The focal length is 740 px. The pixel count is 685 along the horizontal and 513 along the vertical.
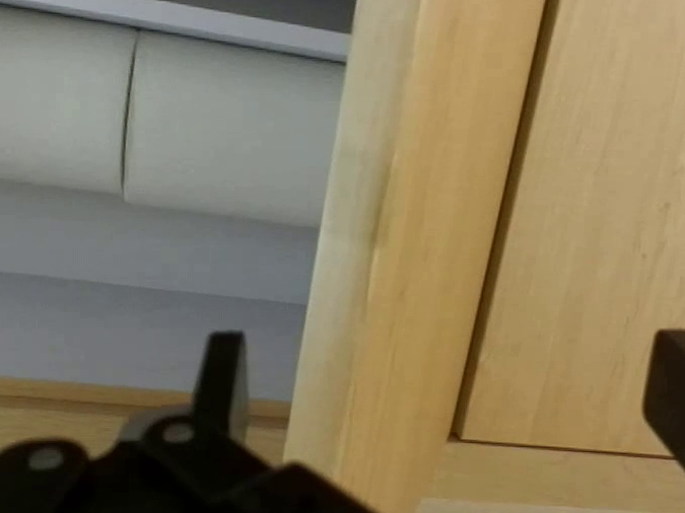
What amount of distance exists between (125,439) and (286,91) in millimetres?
527

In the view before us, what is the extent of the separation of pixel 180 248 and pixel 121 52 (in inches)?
20.32

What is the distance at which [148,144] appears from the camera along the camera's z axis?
1.981 feet

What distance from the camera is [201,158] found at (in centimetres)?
61.5

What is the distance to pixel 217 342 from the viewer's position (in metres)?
0.150

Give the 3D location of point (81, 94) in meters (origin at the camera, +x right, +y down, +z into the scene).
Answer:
(-0.207, -0.128, 0.588)

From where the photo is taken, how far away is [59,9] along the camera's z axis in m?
0.543

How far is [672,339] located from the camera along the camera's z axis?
0.506 feet

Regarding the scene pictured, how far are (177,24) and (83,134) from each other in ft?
0.396

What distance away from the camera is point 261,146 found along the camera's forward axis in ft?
2.037

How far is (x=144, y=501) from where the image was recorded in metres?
0.110

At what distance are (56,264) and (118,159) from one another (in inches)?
19.70

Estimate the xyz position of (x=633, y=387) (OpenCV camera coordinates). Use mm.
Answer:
(119, 54, 308)

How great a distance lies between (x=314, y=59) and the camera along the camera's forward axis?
62.9 cm

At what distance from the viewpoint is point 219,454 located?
0.109 metres

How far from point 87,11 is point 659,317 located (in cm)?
44.2

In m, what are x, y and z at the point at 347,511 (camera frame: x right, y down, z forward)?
(0.001, 0.031, 0.090)
